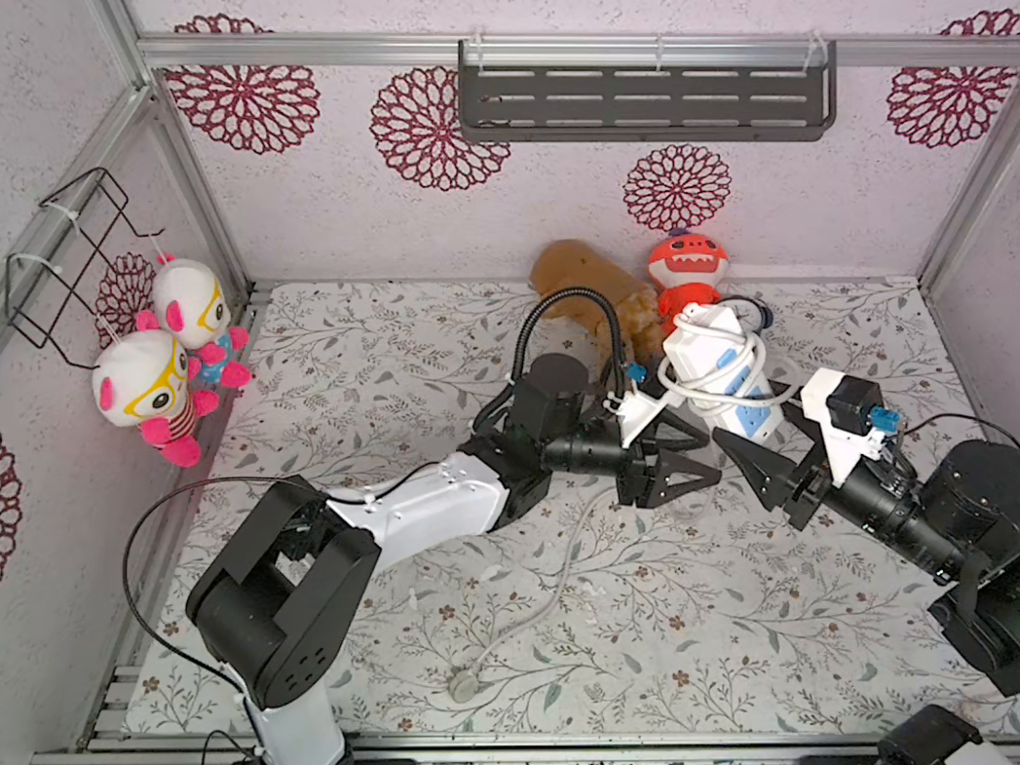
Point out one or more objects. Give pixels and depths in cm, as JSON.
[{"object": "white plush blue dotted shirt", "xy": [192, 309], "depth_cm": 94.4}, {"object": "white plush red striped shirt", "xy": [142, 380], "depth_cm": 86.4}, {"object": "black wire basket", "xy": [87, 216], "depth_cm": 82.0}]
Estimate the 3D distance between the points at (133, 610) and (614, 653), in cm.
54.9
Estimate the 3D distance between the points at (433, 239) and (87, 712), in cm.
79.2
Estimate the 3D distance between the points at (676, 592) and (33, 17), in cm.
98.1
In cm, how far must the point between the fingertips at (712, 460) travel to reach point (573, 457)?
15.3
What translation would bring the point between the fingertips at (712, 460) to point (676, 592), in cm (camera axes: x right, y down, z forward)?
-1.5, 18.5, 13.8
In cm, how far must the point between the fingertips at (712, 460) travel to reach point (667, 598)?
23.2
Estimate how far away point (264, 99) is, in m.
1.017
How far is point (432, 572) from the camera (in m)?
0.918
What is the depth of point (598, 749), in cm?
80.2
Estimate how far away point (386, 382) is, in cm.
111.1
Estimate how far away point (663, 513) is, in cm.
97.0
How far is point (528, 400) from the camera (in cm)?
66.8
